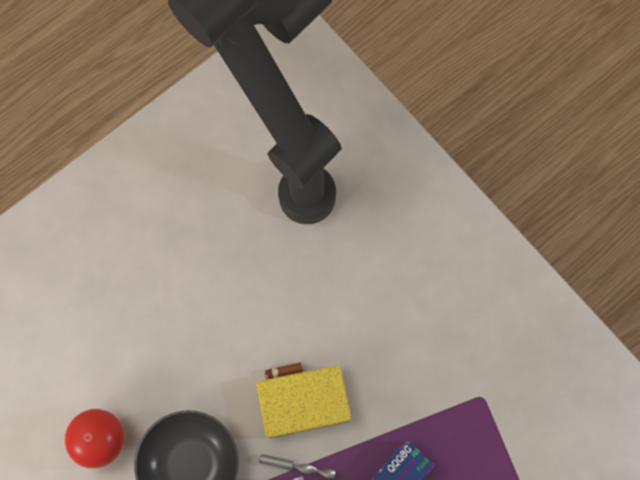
**Work out how far the spot at pixel (85, 412) is from the camera's viewpoint.**
1149mm

**Work out how far the sponge at (303, 401) is from the camera's viewpoint.**
1170mm

**Work out how far the spot at pixel (355, 203) is from the camera's viewpoint.**
1269mm

**Work out how far the battery at (283, 371) is from the camera's viewpoint.**
1198mm

**Work out how far the spot at pixel (151, 186) is from the camera's viewpoint.**
1276mm

**Work out how far the spot at pixel (135, 460) is from the camera's viewpoint.**
1154mm

**what is distance between the battery at (283, 371) and the sponge at (303, 401)**
52mm

